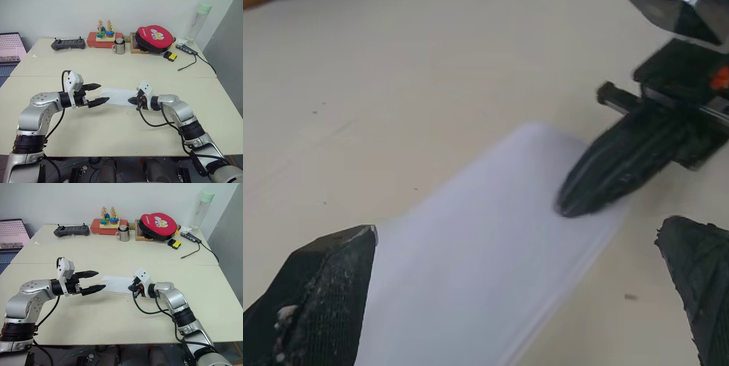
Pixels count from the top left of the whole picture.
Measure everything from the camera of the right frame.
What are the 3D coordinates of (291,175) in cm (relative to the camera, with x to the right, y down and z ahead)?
(-12.5, -0.5, 27.6)

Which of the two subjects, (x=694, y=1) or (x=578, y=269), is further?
(x=578, y=269)

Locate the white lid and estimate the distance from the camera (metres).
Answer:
[487, 285], 0.219 metres

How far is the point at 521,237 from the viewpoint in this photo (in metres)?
0.241

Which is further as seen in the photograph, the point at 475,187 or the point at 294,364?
the point at 475,187

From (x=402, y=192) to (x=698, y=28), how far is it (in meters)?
0.180

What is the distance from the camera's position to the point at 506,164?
0.285 m

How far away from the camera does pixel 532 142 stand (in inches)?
12.14

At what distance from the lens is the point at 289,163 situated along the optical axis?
0.934 feet

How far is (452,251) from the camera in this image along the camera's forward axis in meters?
0.234

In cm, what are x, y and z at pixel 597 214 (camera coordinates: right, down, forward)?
(6.6, 1.9, 25.4)

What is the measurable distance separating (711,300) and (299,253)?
0.077 m

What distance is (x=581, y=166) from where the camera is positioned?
248 millimetres

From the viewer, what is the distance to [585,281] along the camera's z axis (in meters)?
0.225

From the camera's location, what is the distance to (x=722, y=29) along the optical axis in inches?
7.43

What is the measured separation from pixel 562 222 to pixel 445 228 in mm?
67

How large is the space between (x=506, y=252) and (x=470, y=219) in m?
0.031

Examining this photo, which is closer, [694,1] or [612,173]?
[694,1]
